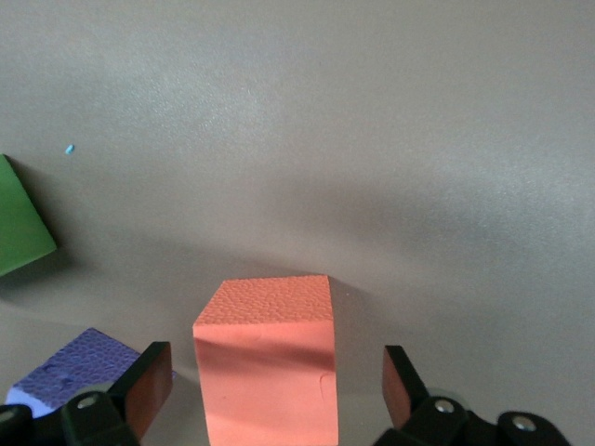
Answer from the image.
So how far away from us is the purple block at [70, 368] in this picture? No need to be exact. About 183mm.
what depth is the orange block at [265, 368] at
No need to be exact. About 147mm.
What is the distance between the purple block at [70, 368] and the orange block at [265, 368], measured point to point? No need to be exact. About 110mm.
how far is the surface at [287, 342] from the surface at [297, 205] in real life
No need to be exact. About 78mm.
